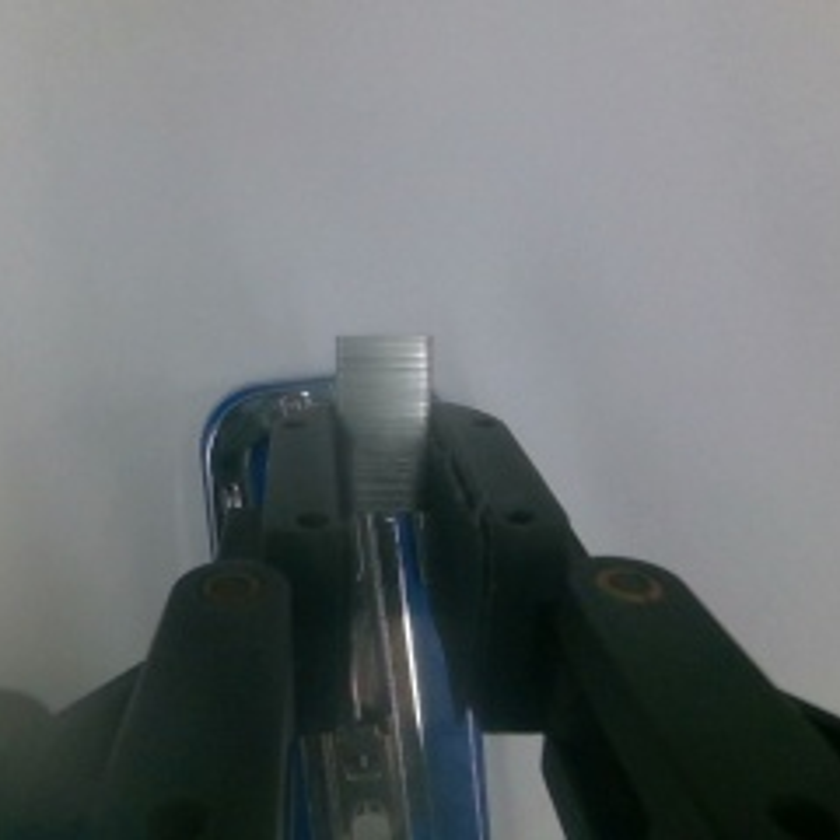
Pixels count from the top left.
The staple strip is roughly 1.1 centimeters across.
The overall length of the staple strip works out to 2.3 centimeters.
